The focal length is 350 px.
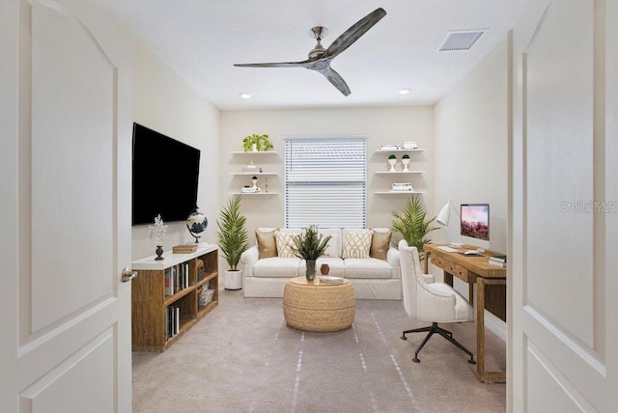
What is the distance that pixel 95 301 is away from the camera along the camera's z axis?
4.16 ft

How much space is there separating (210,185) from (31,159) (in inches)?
170

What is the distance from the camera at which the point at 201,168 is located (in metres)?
4.84

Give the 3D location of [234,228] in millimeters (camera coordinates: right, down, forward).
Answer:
(-1105, 321, 5141)

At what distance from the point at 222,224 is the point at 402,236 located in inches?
111

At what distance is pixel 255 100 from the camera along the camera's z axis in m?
5.07

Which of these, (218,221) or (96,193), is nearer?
(96,193)

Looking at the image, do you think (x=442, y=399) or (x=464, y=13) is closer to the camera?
(x=442, y=399)

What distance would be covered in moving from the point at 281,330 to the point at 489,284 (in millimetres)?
1935

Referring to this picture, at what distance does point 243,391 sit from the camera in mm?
2307

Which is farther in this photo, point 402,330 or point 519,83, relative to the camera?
point 402,330

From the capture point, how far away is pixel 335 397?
2.23 m

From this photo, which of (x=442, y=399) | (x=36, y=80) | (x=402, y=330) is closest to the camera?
(x=36, y=80)

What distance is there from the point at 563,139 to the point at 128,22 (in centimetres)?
323

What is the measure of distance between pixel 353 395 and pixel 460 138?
131 inches

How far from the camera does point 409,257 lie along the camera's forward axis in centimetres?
281

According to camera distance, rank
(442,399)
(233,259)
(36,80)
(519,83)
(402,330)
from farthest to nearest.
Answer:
1. (233,259)
2. (402,330)
3. (442,399)
4. (519,83)
5. (36,80)

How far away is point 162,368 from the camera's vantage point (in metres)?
2.66

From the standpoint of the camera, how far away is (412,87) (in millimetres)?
4543

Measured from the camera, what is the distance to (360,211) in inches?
220

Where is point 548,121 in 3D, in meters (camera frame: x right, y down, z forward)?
(0.71, -0.25, 1.03)

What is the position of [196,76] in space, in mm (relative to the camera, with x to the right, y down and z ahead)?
(-1335, -1541, 4133)

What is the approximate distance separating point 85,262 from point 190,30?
253cm
